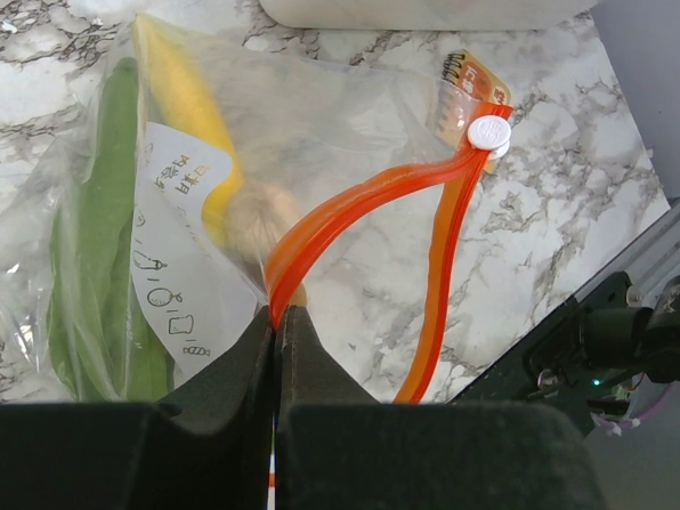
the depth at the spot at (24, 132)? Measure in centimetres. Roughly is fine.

30 centimetres.

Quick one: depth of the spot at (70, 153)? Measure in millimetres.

310 millimetres.

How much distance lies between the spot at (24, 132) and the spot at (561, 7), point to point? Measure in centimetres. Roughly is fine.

49 centimetres.

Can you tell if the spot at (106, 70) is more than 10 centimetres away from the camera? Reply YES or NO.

YES.

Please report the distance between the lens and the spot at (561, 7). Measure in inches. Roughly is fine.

19 inches.

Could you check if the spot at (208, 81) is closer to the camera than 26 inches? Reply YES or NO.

YES.

